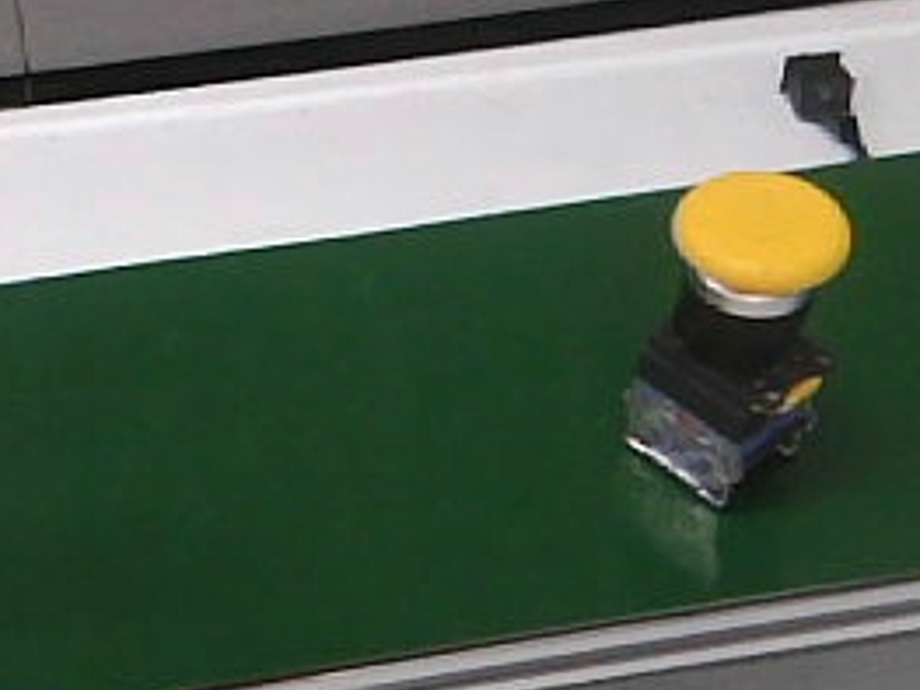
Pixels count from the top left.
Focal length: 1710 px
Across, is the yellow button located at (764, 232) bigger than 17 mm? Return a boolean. True
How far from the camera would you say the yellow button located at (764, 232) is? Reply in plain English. It's about 377 mm away.
